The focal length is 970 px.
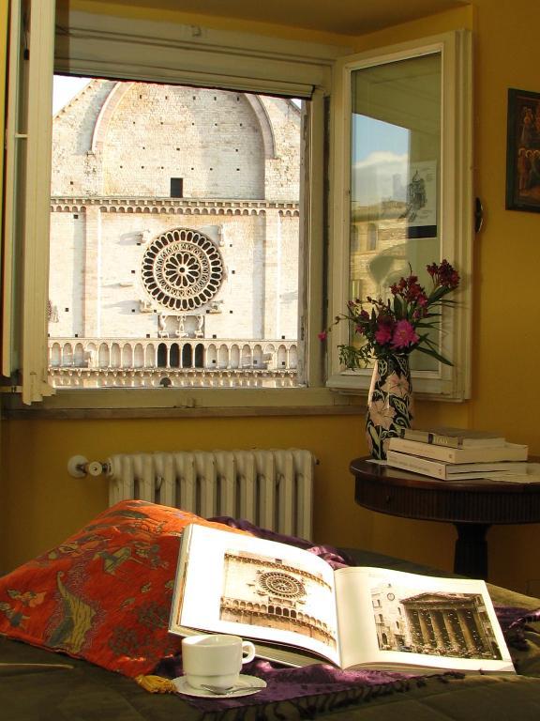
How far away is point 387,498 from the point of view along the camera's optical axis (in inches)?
111

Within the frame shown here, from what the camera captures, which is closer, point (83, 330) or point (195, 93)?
point (83, 330)

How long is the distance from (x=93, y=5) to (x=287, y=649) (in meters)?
2.54

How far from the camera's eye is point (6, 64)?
8.78 feet

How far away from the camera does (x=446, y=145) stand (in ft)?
10.7

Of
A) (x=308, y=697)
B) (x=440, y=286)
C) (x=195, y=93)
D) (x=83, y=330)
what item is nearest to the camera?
(x=308, y=697)

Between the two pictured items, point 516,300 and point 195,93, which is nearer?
point 516,300

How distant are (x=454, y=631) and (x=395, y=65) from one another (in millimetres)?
2455

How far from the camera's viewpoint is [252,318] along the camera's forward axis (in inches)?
987

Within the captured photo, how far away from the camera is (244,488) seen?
3.25 m

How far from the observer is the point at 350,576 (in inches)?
61.7

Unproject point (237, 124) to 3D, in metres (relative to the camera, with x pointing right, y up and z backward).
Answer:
(-0.84, 6.10, -24.97)

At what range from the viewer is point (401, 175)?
3.42 m

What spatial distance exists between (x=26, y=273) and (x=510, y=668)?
1.75 m

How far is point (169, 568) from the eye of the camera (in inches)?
59.9

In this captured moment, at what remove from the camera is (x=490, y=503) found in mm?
2672

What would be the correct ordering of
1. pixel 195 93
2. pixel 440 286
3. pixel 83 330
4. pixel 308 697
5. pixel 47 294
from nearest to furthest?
pixel 308 697 < pixel 47 294 < pixel 440 286 < pixel 83 330 < pixel 195 93

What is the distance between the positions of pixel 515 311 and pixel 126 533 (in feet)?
6.94

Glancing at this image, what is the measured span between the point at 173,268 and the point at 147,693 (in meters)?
23.0

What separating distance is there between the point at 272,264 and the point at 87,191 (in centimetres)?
666

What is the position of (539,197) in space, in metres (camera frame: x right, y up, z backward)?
(0.96, 0.58, -3.42)

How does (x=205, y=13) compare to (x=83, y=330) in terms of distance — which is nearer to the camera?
(x=205, y=13)

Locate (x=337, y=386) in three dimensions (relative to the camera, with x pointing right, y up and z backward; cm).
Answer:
(25, -9, -348)
